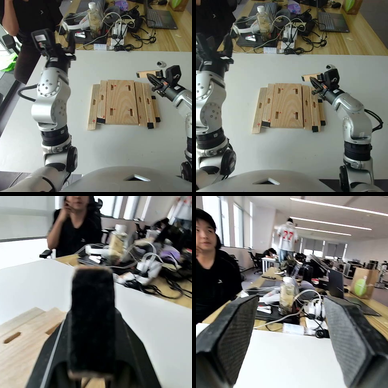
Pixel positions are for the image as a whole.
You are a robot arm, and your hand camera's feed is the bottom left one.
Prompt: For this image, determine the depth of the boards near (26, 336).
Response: 22 cm

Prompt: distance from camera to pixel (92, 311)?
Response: 6 cm

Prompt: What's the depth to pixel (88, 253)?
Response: 77 cm

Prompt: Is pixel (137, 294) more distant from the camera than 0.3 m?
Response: Yes

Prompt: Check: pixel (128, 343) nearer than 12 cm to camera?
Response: Yes

